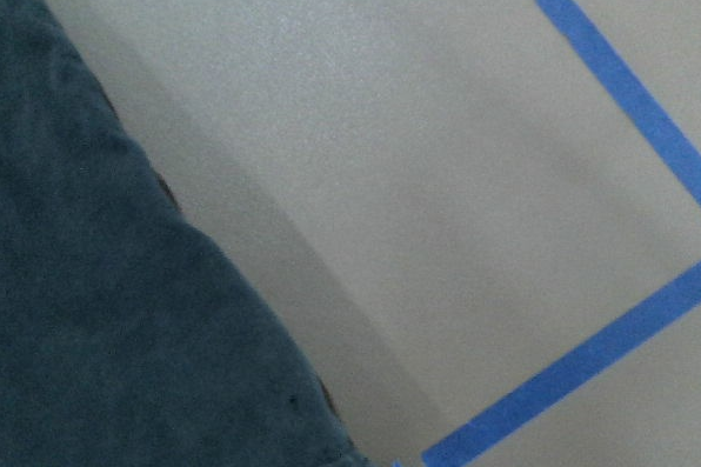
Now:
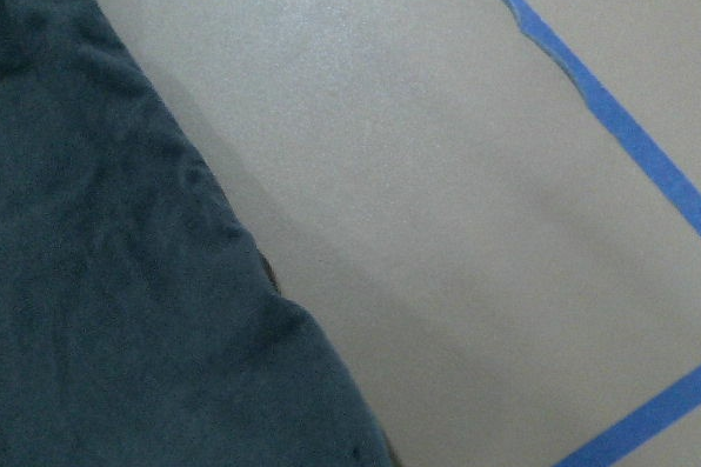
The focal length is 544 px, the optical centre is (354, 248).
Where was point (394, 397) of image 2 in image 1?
[309, 335]
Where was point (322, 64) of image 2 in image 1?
out of view
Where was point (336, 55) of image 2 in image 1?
out of view
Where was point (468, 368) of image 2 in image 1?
[394, 302]
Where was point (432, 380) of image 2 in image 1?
[352, 316]
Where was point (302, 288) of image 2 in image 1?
[204, 212]
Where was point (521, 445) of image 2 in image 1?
[451, 387]
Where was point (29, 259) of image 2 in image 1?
out of view
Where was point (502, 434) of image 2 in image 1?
[430, 375]
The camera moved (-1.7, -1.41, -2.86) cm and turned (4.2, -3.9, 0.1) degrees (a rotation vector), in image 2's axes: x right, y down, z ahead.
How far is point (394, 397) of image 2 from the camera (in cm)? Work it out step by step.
Same point in image 1: (309, 335)
Lens distortion: small
Corrected for the turn = (309, 335) rotated by (-4.2, 3.9, -0.1) degrees = (346, 376)
Parallax in x = 346 - 394 = -48 px
Pixels from centre = 346 - 354 = -8 px
Depth = (focal length * move right - pixels from centre * move ahead) / parallax = (544 * (-1.7) - (-8) * (-2.86)) / (-48) = (-924.8 - 22.88) / (-48) = -947.68 / (-48) = 19.7 cm
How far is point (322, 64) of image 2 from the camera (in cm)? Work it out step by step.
Same point in image 1: out of view, so can't triangulate
Estimated depth ~ 22.9 cm
